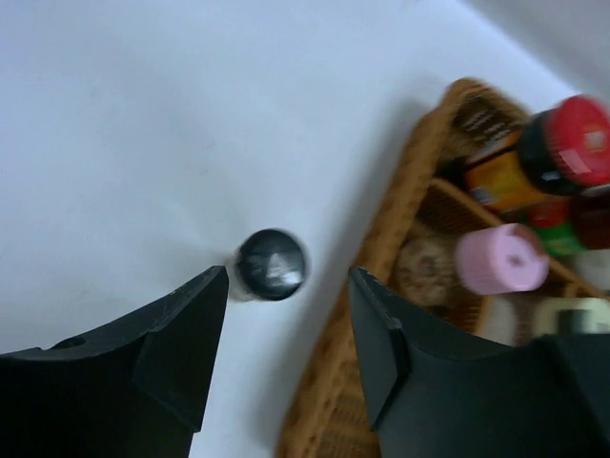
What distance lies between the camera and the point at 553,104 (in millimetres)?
466

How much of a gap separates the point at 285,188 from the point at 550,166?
203mm

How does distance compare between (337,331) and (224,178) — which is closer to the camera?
(337,331)

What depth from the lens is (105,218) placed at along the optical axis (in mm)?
282

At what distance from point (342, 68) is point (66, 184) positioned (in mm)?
275

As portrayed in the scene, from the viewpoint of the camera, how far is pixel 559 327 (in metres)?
0.26

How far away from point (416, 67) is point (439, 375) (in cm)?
42.3

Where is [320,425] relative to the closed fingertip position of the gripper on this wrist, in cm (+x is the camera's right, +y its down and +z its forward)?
(2.0, 11.0, 9.5)

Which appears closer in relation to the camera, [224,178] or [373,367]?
[373,367]

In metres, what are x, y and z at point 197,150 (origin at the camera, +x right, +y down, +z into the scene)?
(-0.085, -0.071, 0.314)

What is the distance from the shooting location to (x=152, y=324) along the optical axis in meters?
0.09

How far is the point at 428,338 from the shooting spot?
76mm

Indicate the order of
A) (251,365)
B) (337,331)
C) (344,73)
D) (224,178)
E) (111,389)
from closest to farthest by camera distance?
(111,389), (337,331), (251,365), (224,178), (344,73)

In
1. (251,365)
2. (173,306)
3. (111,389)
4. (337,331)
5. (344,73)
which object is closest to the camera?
(111,389)

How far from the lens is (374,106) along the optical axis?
1.243 feet

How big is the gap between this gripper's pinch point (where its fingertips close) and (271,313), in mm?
166

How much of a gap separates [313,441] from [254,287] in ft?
0.39

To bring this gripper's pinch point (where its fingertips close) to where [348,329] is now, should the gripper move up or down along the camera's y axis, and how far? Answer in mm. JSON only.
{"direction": "down", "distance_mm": 51}

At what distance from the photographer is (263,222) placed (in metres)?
0.32

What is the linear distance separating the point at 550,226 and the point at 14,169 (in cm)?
43.3

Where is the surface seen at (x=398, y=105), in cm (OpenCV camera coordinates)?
(10.6, -13.5, 38.9)

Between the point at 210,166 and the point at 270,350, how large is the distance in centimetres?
16.1

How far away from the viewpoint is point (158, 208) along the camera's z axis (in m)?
0.30

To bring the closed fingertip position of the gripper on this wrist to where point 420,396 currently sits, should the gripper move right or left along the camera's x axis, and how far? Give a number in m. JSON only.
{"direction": "right", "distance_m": 0.025}

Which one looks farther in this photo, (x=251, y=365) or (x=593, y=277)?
(x=593, y=277)

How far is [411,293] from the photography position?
32.8 centimetres

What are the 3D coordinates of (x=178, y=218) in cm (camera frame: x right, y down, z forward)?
(-9.6, -1.2, 29.9)
